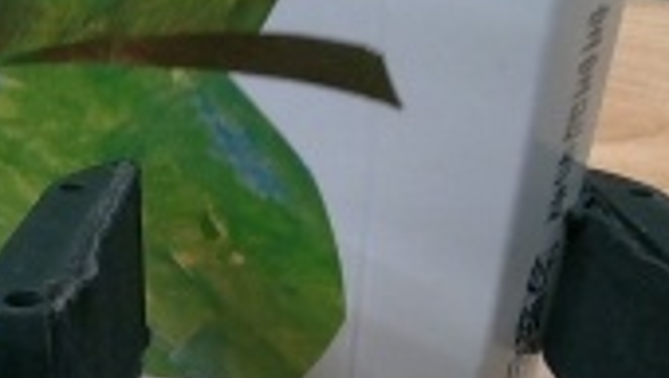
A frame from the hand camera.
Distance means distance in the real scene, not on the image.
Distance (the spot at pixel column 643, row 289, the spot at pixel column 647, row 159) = 130 millimetres.
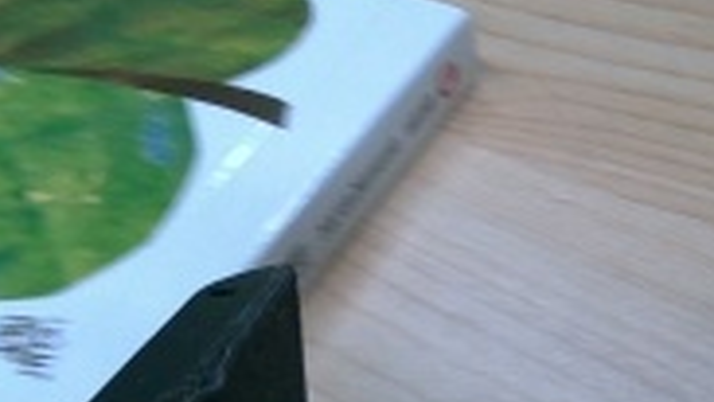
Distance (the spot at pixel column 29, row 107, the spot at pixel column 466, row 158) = 78 millimetres.
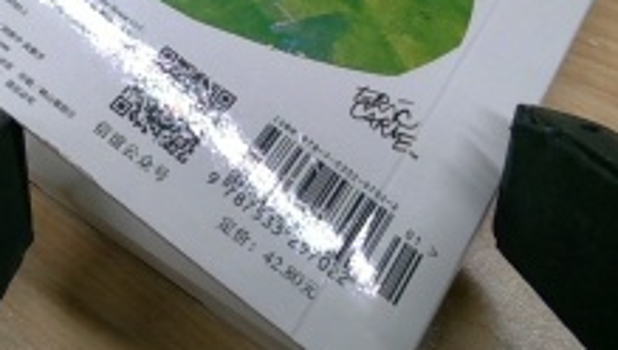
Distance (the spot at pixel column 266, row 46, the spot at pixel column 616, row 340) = 58 millimetres.
